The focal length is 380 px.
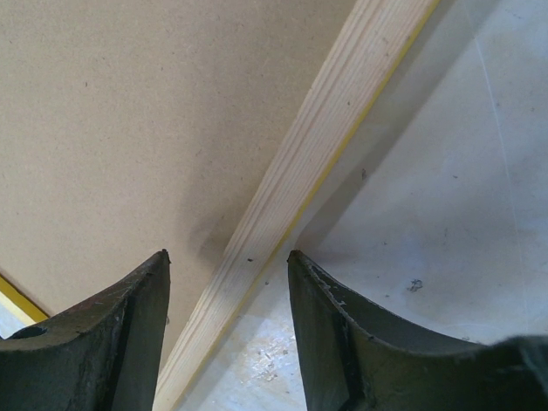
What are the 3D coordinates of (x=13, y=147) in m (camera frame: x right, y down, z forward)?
(-0.134, -0.030, 0.182)

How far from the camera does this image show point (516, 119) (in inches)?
4.17

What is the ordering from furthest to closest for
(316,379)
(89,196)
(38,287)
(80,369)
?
1. (38,287)
2. (89,196)
3. (316,379)
4. (80,369)

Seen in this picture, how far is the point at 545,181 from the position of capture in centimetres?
10.9

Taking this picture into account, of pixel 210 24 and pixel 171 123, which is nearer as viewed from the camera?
pixel 210 24

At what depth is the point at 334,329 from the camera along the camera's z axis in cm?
8.4

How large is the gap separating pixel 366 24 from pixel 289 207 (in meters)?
0.065

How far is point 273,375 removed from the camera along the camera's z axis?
7.34 inches

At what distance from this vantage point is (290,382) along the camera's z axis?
0.602 ft

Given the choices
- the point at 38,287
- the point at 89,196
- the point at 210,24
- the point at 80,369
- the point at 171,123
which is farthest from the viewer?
the point at 38,287

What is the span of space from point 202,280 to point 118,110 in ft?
0.272

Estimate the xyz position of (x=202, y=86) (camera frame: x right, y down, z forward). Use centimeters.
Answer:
(-2.5, -4.2, 13.2)

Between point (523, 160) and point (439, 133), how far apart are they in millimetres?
23

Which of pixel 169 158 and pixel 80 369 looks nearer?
pixel 80 369

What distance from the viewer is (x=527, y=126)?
0.346 ft

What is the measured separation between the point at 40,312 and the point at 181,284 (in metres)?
0.134

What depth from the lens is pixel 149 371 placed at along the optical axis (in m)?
0.106

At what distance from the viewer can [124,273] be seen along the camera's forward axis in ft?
0.625

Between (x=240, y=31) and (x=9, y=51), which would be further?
(x=9, y=51)

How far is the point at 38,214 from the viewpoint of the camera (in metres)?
0.197

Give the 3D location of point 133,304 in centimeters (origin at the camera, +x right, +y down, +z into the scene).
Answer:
(-3.5, 2.4, 8.9)

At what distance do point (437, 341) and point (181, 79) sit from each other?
113 millimetres

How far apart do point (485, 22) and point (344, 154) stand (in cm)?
5.0
